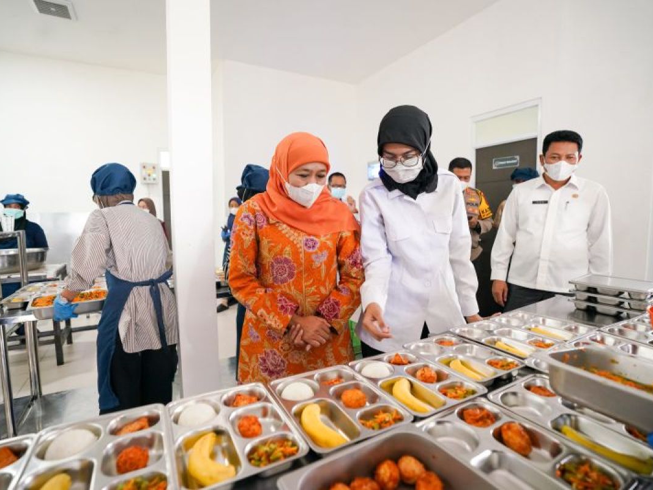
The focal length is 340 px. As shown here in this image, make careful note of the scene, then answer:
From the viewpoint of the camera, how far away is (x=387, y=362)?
1185 mm

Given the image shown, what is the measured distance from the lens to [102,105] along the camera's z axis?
6237 mm

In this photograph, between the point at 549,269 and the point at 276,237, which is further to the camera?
the point at 549,269

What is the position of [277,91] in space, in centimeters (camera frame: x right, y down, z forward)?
(-93, -290, 647)

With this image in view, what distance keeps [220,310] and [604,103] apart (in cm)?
574

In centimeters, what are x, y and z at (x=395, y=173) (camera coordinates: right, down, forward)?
(31, -33, 155)

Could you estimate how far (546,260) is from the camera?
241 centimetres

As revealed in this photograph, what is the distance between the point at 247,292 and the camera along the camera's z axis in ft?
4.76

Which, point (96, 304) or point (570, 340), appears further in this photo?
point (96, 304)

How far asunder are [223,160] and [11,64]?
3.72 meters

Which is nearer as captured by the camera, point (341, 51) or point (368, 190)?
point (368, 190)

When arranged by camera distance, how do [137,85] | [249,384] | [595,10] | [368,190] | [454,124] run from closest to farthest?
[249,384]
[368,190]
[595,10]
[454,124]
[137,85]

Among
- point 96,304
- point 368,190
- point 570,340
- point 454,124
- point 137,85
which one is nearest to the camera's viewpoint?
point 570,340

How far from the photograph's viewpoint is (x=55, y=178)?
19.6 feet

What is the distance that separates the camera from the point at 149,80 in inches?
260

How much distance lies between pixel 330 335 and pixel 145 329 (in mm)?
1306

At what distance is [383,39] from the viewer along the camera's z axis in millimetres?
5338

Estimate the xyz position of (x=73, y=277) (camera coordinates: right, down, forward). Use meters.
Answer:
(-1.45, 0.18, 1.95)

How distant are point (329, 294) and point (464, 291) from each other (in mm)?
698

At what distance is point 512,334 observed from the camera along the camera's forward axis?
147 centimetres

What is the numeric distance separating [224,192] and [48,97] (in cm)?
338

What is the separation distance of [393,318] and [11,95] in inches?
291

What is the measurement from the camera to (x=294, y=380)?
1.03 metres
